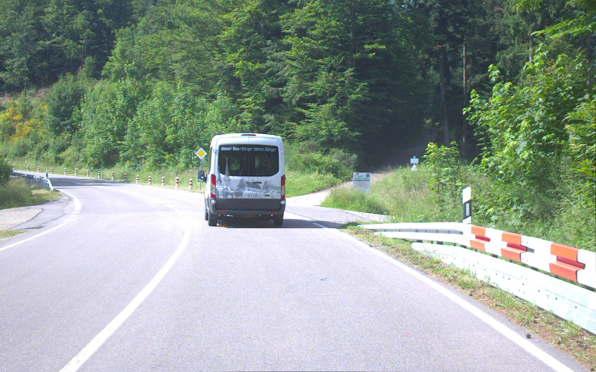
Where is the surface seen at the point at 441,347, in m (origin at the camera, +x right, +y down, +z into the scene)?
(1.25, 1.41, 9.17)

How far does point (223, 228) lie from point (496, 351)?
17.7 metres

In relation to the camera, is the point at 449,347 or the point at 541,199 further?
the point at 541,199

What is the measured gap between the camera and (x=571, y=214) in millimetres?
18156

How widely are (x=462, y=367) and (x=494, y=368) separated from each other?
0.80 feet

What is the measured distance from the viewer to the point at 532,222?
61.3ft

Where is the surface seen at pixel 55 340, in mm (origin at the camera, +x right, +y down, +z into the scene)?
(-2144, 1400, 9460)

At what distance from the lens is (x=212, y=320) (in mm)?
10758

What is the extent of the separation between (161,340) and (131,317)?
4.88 ft

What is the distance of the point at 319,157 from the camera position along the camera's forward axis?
7792cm

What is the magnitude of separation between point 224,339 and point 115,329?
1.25m

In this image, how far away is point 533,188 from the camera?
18.5 meters

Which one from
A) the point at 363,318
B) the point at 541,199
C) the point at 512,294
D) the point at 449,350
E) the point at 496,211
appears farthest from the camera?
the point at 496,211

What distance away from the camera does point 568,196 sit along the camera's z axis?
18230 mm

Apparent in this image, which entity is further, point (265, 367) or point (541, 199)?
point (541, 199)

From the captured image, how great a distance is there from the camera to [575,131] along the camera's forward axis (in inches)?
763

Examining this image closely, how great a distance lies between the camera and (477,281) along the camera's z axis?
13598 mm

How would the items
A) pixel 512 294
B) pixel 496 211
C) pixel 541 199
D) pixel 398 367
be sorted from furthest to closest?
1. pixel 496 211
2. pixel 541 199
3. pixel 512 294
4. pixel 398 367

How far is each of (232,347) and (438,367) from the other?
1844mm

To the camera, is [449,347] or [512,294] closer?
[449,347]

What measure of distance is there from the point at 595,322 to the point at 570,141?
949 centimetres

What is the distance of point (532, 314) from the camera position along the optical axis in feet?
35.7

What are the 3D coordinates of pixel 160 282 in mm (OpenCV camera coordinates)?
(-1800, 1324, 14149)
